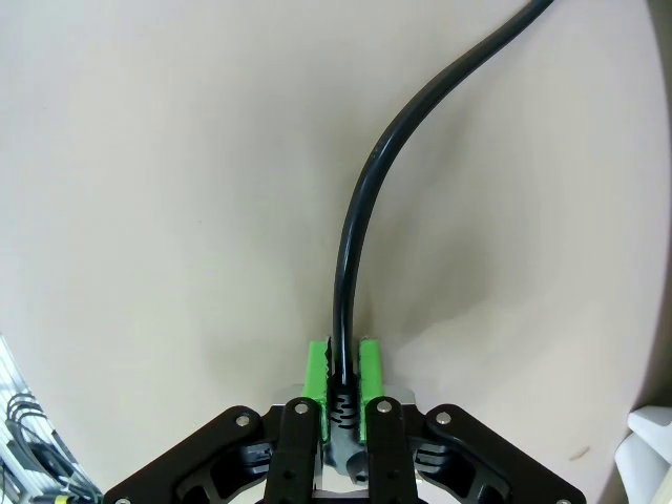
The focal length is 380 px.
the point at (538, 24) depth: 11.5 cm
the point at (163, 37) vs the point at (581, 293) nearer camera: The point at (163, 37)
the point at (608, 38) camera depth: 11.3 cm
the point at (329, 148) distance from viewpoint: 13.8 cm
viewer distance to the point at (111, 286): 16.0 cm
